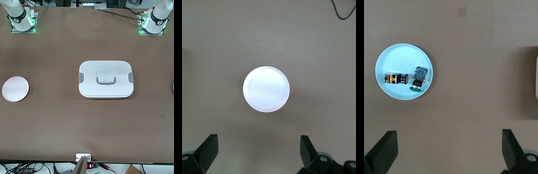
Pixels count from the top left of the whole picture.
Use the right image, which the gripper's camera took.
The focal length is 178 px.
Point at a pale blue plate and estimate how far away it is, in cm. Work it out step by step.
Location: (398, 57)
Endpoints: (375, 71), (432, 71)
Size in pixels = 432 - 375 = 57 px
Physical size ≈ 18.6 cm
Distance = focal length · physical size / size in pixels = 178 · 18.6 / 57 = 58.1 cm
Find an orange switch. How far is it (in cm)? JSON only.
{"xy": [395, 78], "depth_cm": 55.1}
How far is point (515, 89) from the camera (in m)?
0.602
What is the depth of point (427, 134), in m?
0.618
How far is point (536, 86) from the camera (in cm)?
57.7
